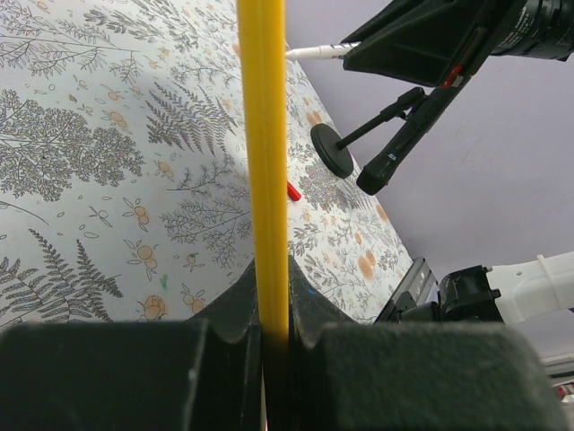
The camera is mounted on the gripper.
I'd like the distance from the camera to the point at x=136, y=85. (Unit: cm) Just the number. 35.3
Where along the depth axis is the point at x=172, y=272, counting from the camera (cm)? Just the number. 28.2
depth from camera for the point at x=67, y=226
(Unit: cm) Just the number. 23.6
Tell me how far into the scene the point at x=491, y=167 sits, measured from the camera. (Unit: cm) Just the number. 68.3
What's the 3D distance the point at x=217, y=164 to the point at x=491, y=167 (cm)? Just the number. 56.7
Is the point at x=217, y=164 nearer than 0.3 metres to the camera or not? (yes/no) no
